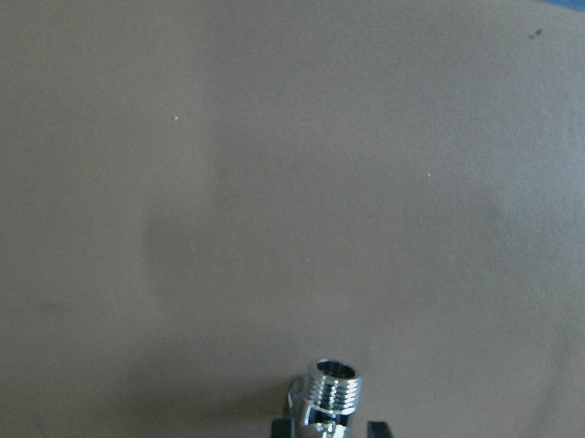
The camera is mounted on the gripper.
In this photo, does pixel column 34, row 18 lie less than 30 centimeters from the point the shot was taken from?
Yes.
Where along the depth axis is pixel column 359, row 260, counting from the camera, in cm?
18.1 centimeters.
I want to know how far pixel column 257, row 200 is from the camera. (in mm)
178 millimeters.
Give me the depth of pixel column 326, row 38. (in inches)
6.7 inches.
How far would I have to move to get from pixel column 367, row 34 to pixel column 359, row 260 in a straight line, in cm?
9.3 centimeters.
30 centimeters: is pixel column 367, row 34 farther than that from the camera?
No.
